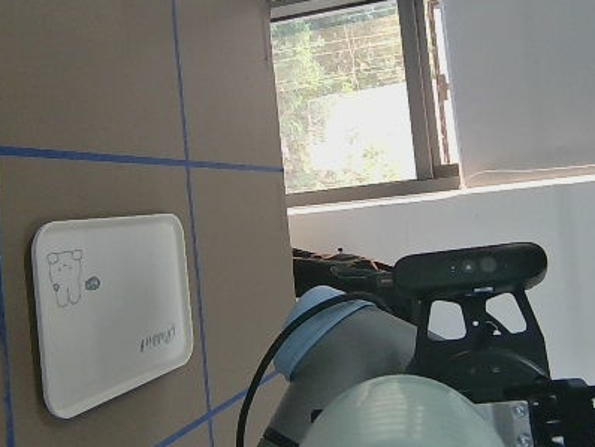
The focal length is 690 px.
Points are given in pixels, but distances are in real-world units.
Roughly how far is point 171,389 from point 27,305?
307mm

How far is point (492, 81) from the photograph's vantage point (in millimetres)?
2477

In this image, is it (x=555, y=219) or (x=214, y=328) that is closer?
(x=214, y=328)

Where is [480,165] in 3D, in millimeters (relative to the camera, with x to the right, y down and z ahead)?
(676, -215, 2515)

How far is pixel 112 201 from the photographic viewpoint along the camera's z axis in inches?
36.63

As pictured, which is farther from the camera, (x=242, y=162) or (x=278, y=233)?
(x=278, y=233)

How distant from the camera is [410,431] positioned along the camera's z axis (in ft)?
0.64

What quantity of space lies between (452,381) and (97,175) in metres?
0.65

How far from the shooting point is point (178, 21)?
1.12 metres

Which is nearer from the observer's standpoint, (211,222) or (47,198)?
(47,198)

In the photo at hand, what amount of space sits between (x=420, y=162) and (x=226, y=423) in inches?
69.85

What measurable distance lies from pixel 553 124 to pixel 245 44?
1456mm

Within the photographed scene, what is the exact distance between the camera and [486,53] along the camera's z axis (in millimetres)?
2479

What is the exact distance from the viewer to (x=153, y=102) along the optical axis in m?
1.04

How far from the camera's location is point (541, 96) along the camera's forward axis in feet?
7.91

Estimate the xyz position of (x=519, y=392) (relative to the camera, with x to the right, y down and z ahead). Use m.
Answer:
(0.101, 0.077, 0.312)

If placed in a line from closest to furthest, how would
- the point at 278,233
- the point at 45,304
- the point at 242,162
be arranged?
1. the point at 45,304
2. the point at 242,162
3. the point at 278,233

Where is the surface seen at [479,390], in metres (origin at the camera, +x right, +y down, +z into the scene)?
(0.095, 0.087, 0.361)

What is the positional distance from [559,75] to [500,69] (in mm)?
212

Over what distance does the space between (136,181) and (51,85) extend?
19.0cm

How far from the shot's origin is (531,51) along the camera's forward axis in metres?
2.41

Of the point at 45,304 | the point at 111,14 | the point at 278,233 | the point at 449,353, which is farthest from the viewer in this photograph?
the point at 278,233

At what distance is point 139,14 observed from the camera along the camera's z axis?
1022 millimetres
